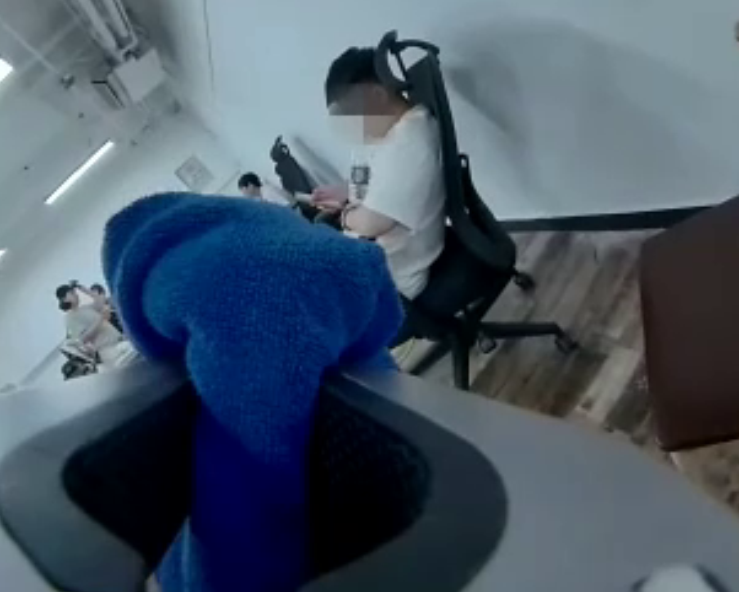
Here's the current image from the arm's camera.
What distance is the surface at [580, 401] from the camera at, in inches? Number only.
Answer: 42
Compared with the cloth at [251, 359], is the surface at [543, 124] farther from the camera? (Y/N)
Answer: Y.
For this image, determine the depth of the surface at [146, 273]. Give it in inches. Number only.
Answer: 3
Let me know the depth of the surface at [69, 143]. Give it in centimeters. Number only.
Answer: 330
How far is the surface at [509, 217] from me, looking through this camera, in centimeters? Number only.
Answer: 174
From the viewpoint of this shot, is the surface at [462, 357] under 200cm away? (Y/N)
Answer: Y.
